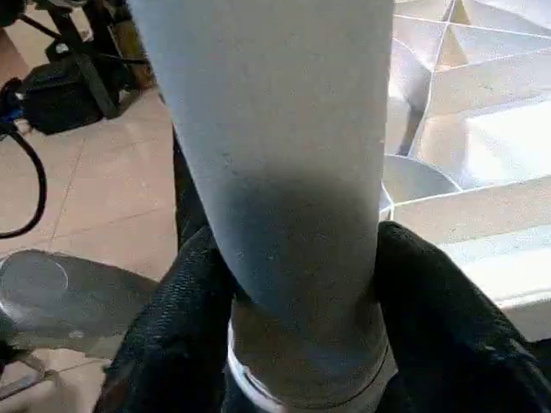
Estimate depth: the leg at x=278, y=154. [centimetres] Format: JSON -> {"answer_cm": 6.4}
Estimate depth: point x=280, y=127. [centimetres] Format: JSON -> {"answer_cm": 6.1}
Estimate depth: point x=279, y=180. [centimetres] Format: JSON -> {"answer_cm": 6.6}
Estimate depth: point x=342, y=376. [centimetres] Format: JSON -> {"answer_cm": 10.0}
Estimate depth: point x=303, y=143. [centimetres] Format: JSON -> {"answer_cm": 6.3}
